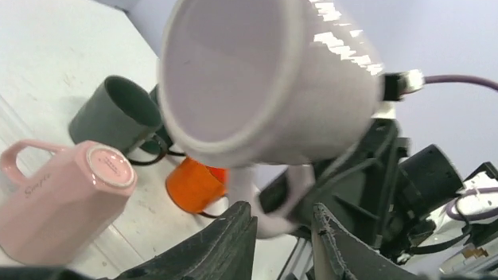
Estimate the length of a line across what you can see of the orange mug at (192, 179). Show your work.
Physical size ≈ 8.0 cm
Opposite edges: (178, 165), (214, 200)
Apparent size = sqrt((214 - 178)^2 + (200 - 165)^2) = 50 px
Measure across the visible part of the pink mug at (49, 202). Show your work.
Physical size ≈ 10.1 cm
Opposite edges: (5, 201), (124, 204)
Apparent size = sqrt((124 - 5)^2 + (204 - 201)^2) = 119 px
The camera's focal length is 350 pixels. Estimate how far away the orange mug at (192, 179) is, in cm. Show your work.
Distance from the camera = focal length * physical size / apparent size = 350 * 8.0 / 50 = 56.0 cm
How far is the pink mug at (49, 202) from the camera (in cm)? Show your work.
Distance from the camera = focal length * physical size / apparent size = 350 * 10.1 / 119 = 29.7 cm
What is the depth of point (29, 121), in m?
0.41
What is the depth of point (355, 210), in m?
0.23
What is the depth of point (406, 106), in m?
0.84
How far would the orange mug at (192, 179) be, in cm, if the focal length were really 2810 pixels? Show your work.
Distance from the camera = focal length * physical size / apparent size = 2810 * 8.0 / 50 = 449.6 cm
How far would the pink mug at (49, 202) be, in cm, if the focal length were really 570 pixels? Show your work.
Distance from the camera = focal length * physical size / apparent size = 570 * 10.1 / 119 = 48.4 cm
